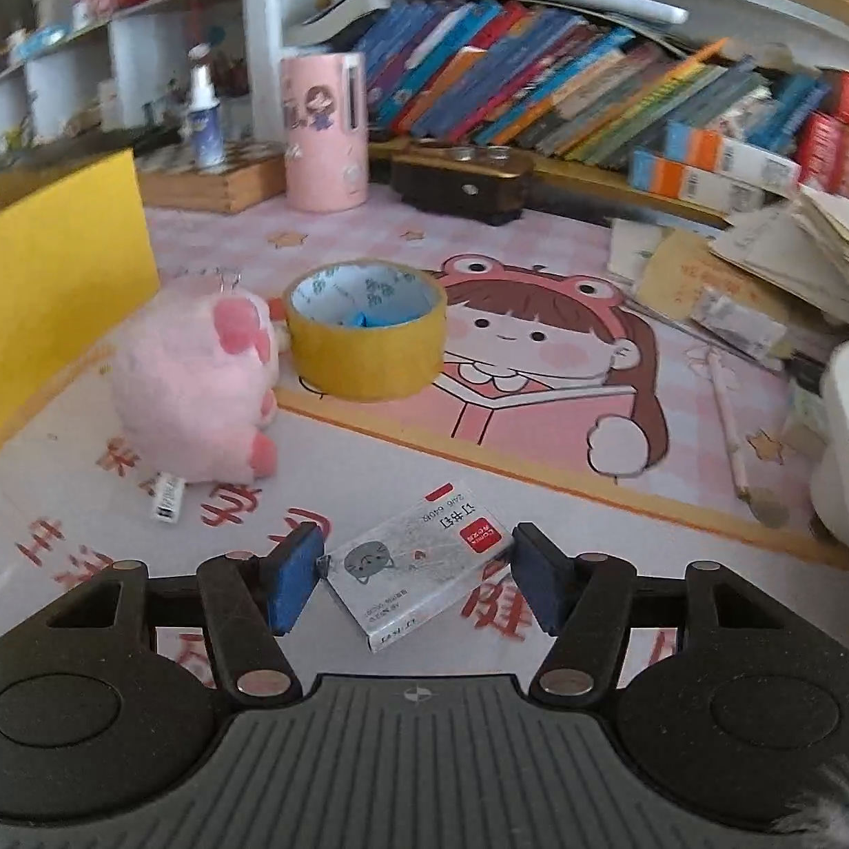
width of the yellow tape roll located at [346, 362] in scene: 8.0 cm
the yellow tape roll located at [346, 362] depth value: 25.1 cm
